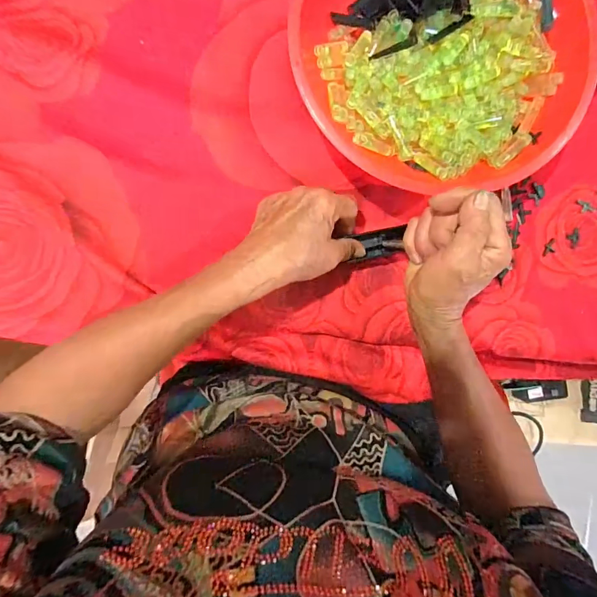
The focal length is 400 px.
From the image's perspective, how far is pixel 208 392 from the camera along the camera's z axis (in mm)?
395

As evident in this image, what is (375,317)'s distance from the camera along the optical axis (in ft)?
1.235

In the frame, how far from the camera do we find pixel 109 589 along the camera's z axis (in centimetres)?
20.2

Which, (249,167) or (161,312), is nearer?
(161,312)

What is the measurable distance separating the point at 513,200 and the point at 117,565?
15.92 inches

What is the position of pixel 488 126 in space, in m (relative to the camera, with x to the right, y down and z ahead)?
(0.168, -0.153, 0.324)

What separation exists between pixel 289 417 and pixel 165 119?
28.4cm

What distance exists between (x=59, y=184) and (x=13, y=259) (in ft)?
0.252

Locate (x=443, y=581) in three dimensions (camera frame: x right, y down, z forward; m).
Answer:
(0.082, 0.155, 0.228)

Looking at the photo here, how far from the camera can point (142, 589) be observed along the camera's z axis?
0.205 meters

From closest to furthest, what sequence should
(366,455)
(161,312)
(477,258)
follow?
1. (477,258)
2. (161,312)
3. (366,455)

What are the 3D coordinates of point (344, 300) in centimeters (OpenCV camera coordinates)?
(4.5, 0.0, 37.6)

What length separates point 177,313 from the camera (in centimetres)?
29.7

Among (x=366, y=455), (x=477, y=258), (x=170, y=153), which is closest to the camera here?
(x=477, y=258)

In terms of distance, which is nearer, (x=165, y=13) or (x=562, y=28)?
(x=562, y=28)

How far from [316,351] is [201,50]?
0.302 metres

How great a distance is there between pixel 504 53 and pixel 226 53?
0.252 meters

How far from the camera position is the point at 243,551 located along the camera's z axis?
0.222m

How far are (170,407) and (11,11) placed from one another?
1.233ft

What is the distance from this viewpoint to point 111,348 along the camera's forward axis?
28.9 centimetres

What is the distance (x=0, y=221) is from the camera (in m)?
0.373

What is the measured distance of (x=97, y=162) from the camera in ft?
1.188
